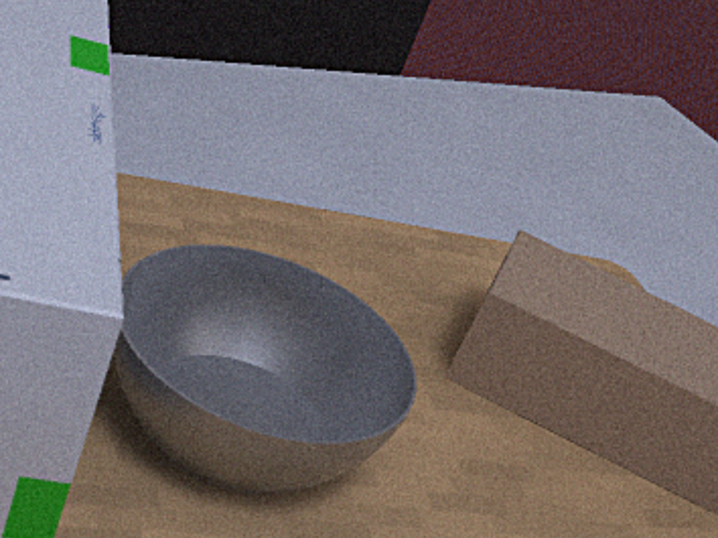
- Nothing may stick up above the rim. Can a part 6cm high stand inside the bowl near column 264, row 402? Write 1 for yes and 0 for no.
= 0
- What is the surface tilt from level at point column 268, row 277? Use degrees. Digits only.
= 79
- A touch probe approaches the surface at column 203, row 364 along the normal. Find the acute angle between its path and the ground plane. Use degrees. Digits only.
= 88
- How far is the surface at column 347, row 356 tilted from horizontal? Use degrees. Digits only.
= 66
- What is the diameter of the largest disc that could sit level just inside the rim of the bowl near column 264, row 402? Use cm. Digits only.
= 9
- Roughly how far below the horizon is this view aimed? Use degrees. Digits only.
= 28
